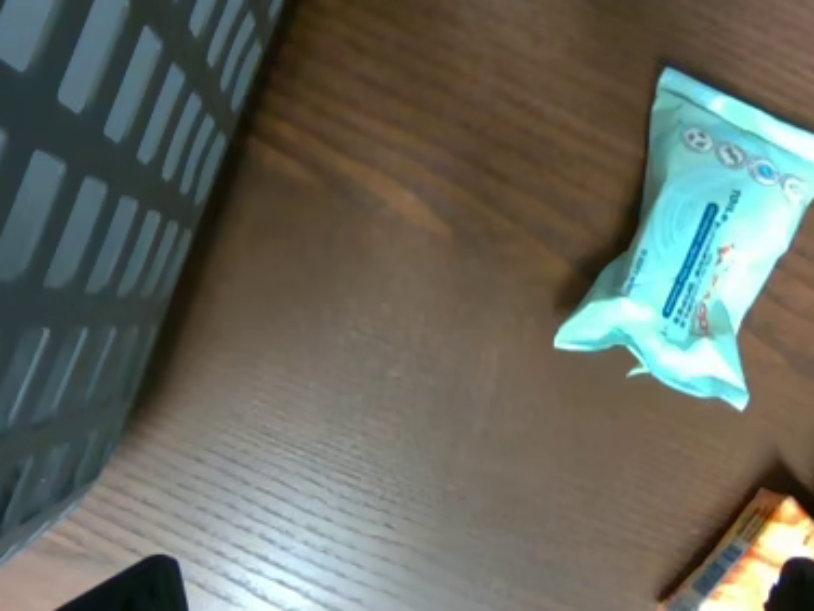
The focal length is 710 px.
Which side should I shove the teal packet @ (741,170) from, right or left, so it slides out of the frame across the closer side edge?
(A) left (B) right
A
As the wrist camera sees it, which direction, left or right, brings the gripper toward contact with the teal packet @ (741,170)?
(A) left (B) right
B
